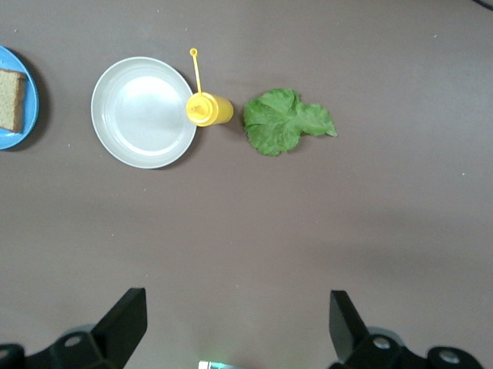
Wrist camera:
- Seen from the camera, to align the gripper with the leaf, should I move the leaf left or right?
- left
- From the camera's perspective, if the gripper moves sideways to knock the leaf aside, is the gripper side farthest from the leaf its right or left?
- left
